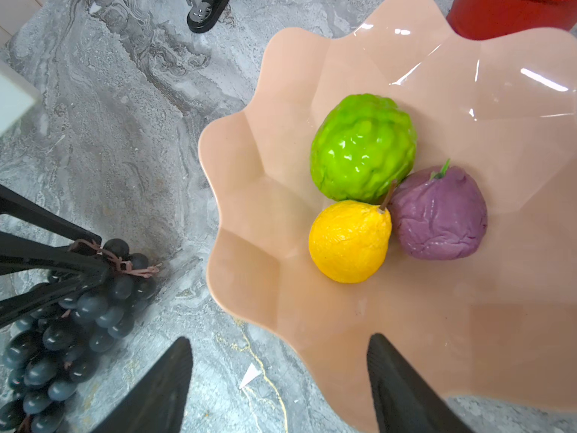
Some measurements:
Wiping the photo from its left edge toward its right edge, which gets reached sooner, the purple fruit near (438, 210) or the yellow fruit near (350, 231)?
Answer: The yellow fruit.
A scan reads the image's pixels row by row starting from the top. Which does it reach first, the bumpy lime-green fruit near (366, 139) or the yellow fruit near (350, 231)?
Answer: The bumpy lime-green fruit.
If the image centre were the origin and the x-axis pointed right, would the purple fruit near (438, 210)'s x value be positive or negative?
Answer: Positive.
